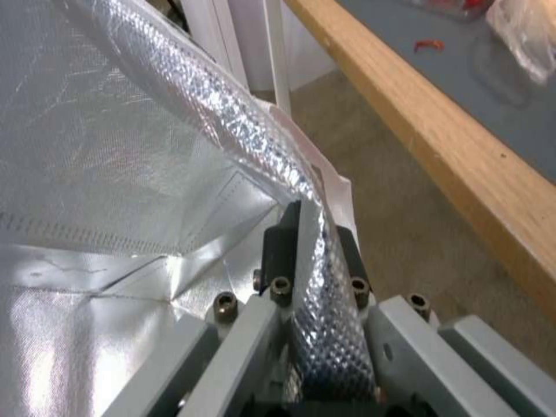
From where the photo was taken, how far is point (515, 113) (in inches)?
7.44

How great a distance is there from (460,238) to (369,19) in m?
0.804

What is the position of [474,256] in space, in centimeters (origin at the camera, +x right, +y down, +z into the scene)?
(60.8, 10.6, 86.0)

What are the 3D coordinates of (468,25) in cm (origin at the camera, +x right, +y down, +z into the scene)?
(17.6, -12.8, 25.4)

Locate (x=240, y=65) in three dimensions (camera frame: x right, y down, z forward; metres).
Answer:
(-0.166, -0.494, 1.270)

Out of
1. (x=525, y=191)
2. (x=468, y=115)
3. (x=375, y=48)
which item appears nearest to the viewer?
(x=525, y=191)

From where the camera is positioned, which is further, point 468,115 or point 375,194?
point 375,194

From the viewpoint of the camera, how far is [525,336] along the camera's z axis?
73.0cm

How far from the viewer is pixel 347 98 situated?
137.8 centimetres

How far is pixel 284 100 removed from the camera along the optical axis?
101.9 cm

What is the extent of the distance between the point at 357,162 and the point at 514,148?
1.011 meters

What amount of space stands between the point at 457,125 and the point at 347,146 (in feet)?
3.451

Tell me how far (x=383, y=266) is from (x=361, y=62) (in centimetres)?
74.1

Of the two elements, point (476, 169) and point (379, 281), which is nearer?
point (476, 169)

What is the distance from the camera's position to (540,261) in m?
0.138

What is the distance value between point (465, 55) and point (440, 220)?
822 millimetres

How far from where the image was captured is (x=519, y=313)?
0.757 metres

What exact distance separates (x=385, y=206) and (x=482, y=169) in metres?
0.893

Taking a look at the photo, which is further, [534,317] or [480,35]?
[534,317]

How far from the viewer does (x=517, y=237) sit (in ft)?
0.479

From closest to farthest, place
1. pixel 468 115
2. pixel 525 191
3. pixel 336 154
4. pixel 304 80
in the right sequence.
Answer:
1. pixel 525 191
2. pixel 468 115
3. pixel 336 154
4. pixel 304 80

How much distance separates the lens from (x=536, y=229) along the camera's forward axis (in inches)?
5.73

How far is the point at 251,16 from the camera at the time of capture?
1318 millimetres
